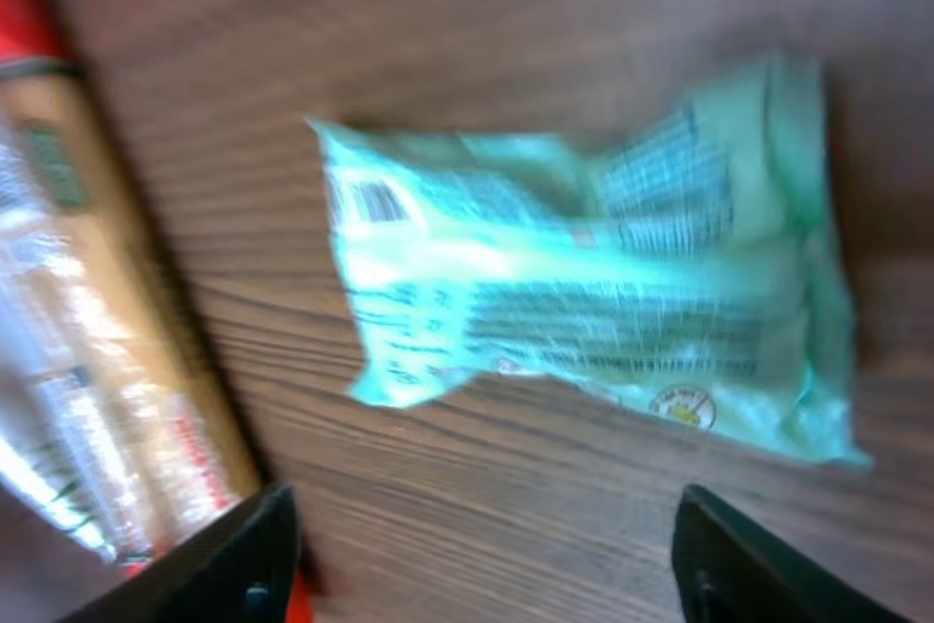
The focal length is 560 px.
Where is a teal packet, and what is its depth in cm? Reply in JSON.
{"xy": [620, 269], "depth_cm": 11.0}
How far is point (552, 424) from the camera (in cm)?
16.6
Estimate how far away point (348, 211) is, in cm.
13.4
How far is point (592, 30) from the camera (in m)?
0.126
